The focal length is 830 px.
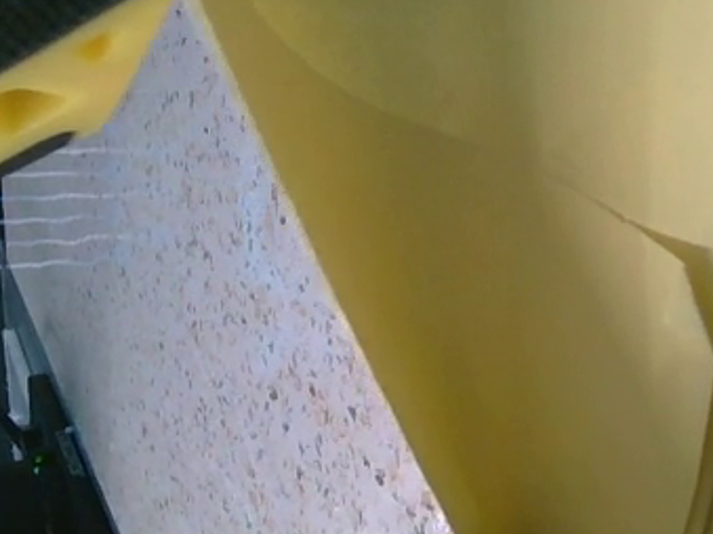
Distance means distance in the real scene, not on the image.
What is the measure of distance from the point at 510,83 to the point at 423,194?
18 mm

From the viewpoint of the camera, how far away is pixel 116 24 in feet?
0.259

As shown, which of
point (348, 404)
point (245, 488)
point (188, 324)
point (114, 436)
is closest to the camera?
point (348, 404)

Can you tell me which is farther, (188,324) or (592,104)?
(188,324)

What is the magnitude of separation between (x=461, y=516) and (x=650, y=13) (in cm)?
5.9

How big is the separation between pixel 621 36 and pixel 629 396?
34 mm

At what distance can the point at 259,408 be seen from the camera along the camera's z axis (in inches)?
7.17

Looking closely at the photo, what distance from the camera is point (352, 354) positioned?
139 mm

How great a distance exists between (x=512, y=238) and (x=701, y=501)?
0.033 metres

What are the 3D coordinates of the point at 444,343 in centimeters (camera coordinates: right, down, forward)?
(1.1, 0.9, 9.9)

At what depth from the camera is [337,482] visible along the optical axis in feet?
0.488

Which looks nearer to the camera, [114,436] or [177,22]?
[177,22]

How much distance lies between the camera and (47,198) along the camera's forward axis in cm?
44.3

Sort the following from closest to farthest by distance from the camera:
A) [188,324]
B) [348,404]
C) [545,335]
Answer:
[545,335]
[348,404]
[188,324]

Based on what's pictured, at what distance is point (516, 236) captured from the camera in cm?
8.8

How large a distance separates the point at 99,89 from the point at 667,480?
0.232 feet

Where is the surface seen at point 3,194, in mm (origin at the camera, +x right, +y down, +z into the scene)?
(-255, -53, 642)

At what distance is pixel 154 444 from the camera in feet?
0.906

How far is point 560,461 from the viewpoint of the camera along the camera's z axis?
87 mm

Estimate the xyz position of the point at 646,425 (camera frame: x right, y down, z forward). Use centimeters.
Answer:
(2.8, 1.5, 7.6)

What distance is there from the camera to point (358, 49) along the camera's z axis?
0.098 m

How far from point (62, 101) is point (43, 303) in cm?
42.3

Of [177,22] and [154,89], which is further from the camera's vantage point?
[154,89]
